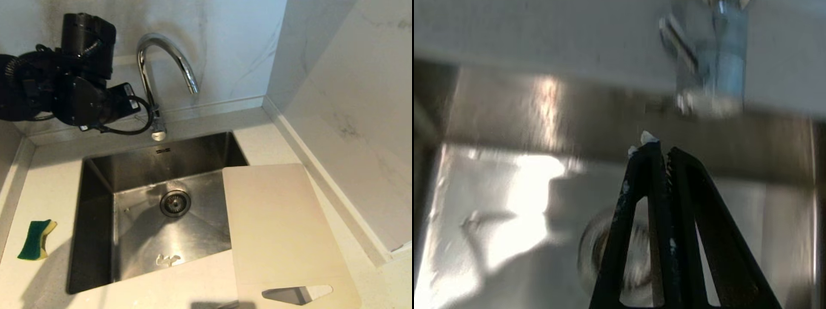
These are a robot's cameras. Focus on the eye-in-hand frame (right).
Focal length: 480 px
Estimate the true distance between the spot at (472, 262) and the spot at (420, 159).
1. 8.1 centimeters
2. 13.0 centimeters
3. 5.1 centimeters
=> 2.
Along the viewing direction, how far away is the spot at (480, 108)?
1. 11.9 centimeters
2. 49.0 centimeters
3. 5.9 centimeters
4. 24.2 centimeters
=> 2.
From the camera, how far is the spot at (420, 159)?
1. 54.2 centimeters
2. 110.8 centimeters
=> 1.
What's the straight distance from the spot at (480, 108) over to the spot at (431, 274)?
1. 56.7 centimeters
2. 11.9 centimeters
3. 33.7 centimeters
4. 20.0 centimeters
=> 4.
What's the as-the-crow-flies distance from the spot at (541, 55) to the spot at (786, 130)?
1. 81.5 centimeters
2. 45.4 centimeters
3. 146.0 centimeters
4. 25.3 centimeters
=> 4.
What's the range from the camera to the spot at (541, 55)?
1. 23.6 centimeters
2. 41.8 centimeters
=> 2.
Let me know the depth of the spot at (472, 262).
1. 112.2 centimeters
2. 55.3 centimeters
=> 2.
